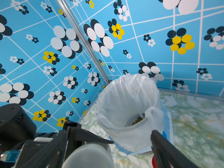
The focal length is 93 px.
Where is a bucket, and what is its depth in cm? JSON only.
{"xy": [126, 90], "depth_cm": 44.8}
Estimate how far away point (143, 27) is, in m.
0.466
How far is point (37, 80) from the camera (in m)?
0.601
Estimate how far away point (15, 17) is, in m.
0.505
